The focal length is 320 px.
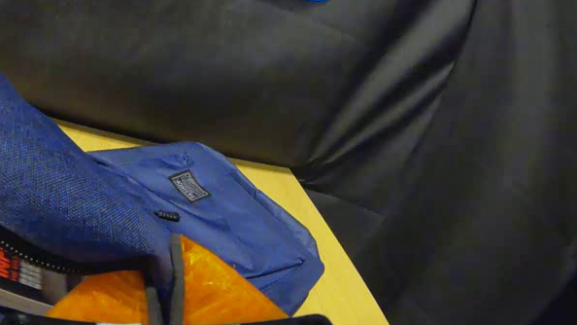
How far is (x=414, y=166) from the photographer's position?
79.8 cm

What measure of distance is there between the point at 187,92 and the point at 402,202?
641 millimetres

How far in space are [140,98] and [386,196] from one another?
2.164ft

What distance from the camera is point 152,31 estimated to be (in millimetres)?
389

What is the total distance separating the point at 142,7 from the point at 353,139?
0.514 meters

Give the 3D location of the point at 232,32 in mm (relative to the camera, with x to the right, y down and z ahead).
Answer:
(-77, -226, 439)

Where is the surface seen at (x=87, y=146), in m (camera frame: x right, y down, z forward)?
(-0.299, -0.019, 0.400)

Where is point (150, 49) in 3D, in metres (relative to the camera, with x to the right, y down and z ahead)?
(-0.202, -0.193, 0.405)

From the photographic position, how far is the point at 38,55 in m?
0.336

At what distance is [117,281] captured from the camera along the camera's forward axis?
9.4cm

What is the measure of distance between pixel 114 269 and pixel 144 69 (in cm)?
41.4

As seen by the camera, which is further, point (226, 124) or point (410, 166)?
point (410, 166)

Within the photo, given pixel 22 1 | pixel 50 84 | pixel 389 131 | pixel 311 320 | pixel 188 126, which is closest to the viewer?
pixel 311 320

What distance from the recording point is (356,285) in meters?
0.403

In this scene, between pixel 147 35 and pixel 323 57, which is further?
pixel 323 57

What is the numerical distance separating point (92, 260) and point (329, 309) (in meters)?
0.326

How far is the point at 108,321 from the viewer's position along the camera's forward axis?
0.073m

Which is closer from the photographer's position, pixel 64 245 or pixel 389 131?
pixel 64 245

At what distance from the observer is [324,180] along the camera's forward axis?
0.715 metres

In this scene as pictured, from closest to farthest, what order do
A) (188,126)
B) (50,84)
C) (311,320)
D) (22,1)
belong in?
(311,320)
(22,1)
(50,84)
(188,126)

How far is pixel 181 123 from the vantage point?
0.504 meters

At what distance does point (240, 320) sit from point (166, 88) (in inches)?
17.78

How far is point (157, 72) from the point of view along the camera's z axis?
432 millimetres
